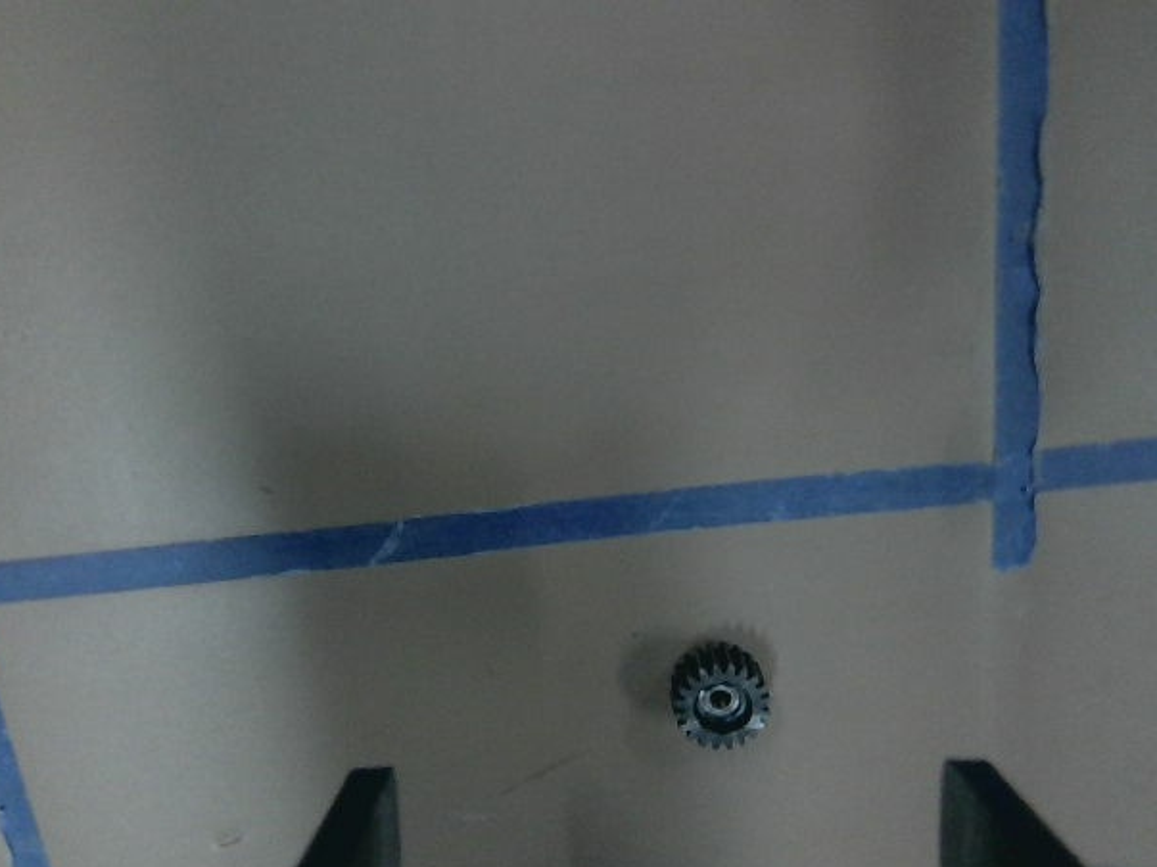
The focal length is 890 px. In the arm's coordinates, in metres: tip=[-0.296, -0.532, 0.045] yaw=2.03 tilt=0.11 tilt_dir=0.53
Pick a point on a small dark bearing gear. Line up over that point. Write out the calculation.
Small dark bearing gear: at (718, 695)
Where the gripper would land: (646, 661)
Error right in the picture ≈ 0.016 m
Error up in the picture ≈ -0.007 m
Picture right, in the arm's axes = (cos(yaw), sin(yaw)) = (cos(2.03), sin(2.03)) = (-0.443, 0.896)
Picture up, in the arm's axes = (-sin(yaw), cos(yaw)) = (-0.896, -0.443)
Move = error right * picture right + error up * picture up = 0.016 * (-0.443, 0.896) + (-0.007) * (-0.896, -0.443) = (-0.001, 0.017) m
Goal = tip + move = (-0.296, -0.532) + (-0.001, 0.017) = (-0.297, -0.515) m
Distance to move = sqrt((-0.001)^2 + 0.017^2) = 0.017 m
Already lined up (within 0.02 m)? 0.017 < 0.02, so yes
